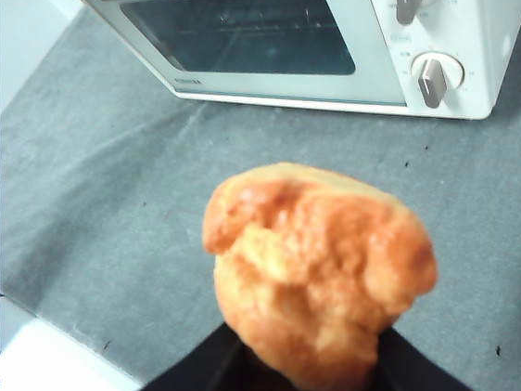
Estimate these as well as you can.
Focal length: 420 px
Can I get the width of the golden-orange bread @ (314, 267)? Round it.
0.05 m wide.

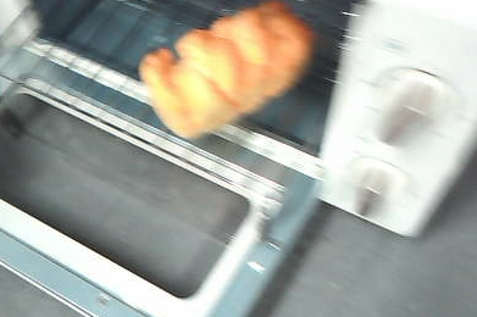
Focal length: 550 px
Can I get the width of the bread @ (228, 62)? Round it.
0.06 m wide.

